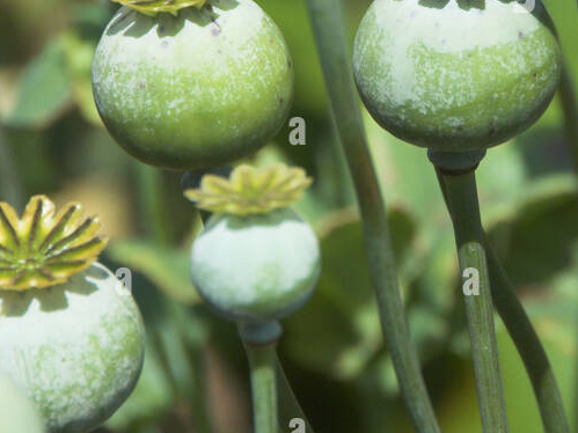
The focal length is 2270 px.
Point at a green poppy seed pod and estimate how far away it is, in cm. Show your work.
Pixel: (51, 313)
Edges: (4, 205), (100, 425)
Size in the image = sqrt((100 - 4)^2 + (425 - 205)^2) = 240 px
Physical size: about 5.3 cm
Distance = focal length * physical size / size in the image = 2270 * 5.3 / 240 = 50.1 cm
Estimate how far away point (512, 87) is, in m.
0.496
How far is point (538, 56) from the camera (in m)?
0.502
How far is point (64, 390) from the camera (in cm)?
49.5
